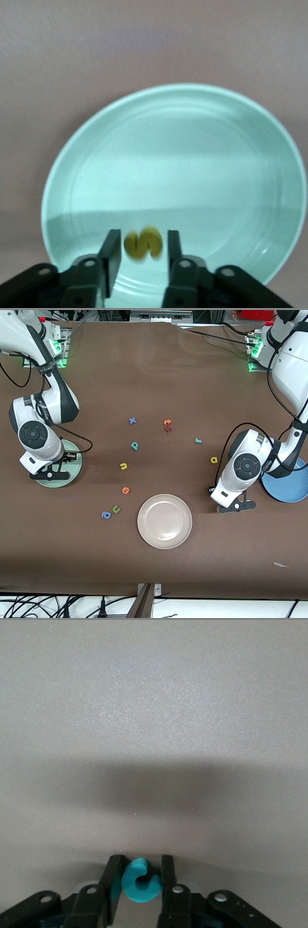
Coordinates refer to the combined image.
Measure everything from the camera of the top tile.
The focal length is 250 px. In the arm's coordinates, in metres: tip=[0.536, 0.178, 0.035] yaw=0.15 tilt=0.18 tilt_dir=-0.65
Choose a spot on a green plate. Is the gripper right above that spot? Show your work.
Green plate: at (173, 159)
Spot straight below the gripper: (144, 241)
Offset right in the picture ~ 0.026 m
Offset up in the picture ~ 0.047 m
Picture right, in the arm's axes = (cos(yaw), sin(yaw)) = (cos(0.15), sin(0.15)) = (0.989, 0.149)
Picture up, in the arm's axes = (-sin(yaw), cos(yaw)) = (-0.149, 0.989)
Move = offset right * picture right + offset up * picture up = 0.026 * (0.989, 0.149) + 0.047 * (-0.149, 0.989) = (0.019, 0.050) m
New position = tip + move = (0.536, 0.178) + (0.019, 0.050) = (0.555, 0.228) m
Length of the move = sqrt(0.019**2 + 0.050**2) = 0.053 m
Lined up (within 0.02 m)? 0.053 >= 0.02, so no
